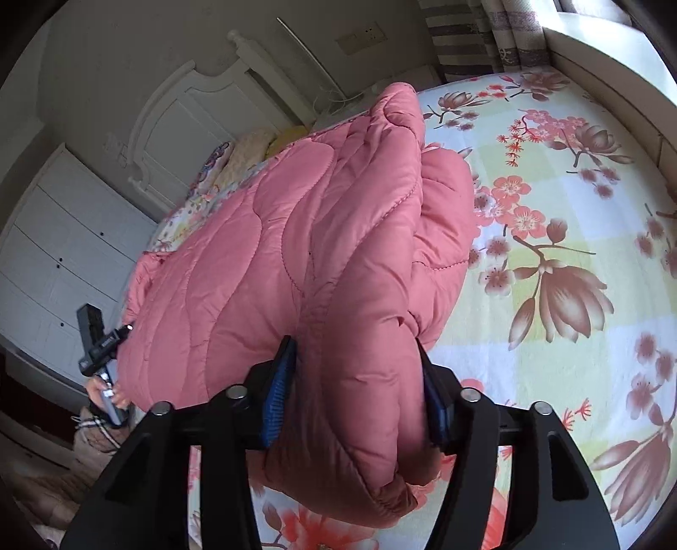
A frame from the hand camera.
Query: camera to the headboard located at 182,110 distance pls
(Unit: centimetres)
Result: In this image, the depth of the headboard located at 182,110 is roughly 95.1 cm.
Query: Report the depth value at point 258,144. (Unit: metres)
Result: Point 258,144 lies at roughly 1.001 m from the camera.
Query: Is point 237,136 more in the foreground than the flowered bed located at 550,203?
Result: No.
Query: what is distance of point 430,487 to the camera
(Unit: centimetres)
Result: The depth of point 430,487 is 9.5 cm.
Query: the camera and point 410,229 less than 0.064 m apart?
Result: No.
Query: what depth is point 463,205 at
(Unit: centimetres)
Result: Measured from the camera, point 463,205 is 12.2 cm away.
